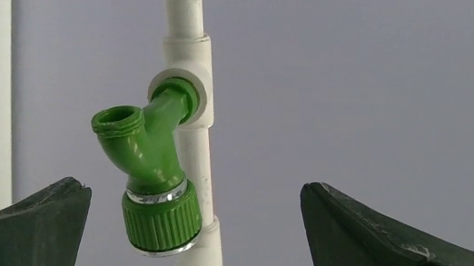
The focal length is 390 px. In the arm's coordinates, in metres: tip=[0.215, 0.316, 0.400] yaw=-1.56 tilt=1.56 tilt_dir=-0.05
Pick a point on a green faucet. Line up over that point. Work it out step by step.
Green faucet: at (148, 175)
Going straight down, the gripper lands: left of the image
Offset right in the image ≈ 0.015 m
Offset up in the image ≈ 0.010 m
Image right, in the arm's axes = (cos(yaw), sin(yaw)) = (cos(-1.56), sin(-1.56)) = (0.011, -1.000)
Image up, in the arm's axes = (-sin(yaw), cos(yaw)) = (1.000, 0.011)
Move = offset right × image right + offset up × image up = 0.015 × (0.011, -1.000) + 0.010 × (1.000, 0.011) = (0.010, -0.015) m
New position = tip + move = (0.215, 0.316) + (0.010, -0.015) = (0.225, 0.301) m
Length of the move = √(0.010² + (-0.015)²) = 0.018 m
Lined up to begin with (within 0.02 m)? 0.018 < 0.02, so yes
